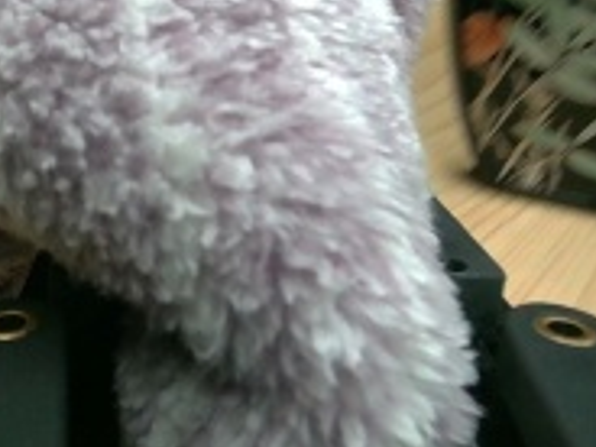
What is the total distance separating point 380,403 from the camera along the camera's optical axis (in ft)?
0.208

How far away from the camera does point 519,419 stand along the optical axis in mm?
67

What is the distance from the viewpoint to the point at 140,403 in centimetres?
7.0

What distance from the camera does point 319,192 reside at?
2.52 inches

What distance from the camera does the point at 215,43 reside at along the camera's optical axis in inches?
2.51

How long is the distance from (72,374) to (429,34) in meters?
0.256

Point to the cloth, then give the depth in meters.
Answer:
[56,79], 0.061 meters

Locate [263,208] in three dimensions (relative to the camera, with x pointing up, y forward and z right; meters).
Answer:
(0.001, 0.062, -0.003)

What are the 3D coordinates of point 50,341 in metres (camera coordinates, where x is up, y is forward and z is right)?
(-0.012, 0.069, -0.025)

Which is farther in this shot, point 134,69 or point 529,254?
point 529,254

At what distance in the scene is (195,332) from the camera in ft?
0.216

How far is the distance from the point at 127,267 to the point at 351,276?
0.021 meters

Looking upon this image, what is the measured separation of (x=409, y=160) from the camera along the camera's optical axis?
7.3 centimetres

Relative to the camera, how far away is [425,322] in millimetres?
67

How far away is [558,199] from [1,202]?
0.714 feet

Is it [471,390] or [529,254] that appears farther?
[529,254]

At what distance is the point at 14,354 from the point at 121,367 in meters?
0.011

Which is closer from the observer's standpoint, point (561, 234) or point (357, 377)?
point (357, 377)
